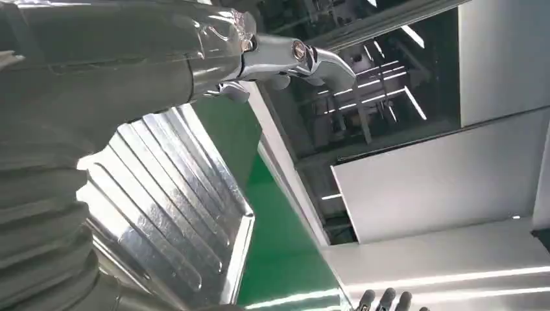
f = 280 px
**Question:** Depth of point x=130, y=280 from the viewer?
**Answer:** 9.6 inches.

